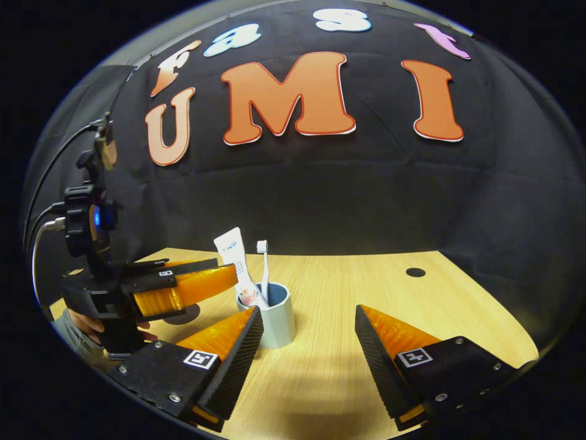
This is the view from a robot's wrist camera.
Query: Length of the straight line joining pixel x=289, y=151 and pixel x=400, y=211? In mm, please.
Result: That's roughly 327 mm.
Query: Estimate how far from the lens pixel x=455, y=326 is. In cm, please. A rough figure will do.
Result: It's about 19 cm away.
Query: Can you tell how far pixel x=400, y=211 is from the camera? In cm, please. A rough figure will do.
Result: Close to 45 cm.
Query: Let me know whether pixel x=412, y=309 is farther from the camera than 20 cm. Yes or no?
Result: Yes.
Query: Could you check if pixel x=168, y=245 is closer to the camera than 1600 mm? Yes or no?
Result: Yes.
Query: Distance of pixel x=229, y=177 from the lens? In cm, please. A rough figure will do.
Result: The camera is 50 cm from pixel x=229, y=177.
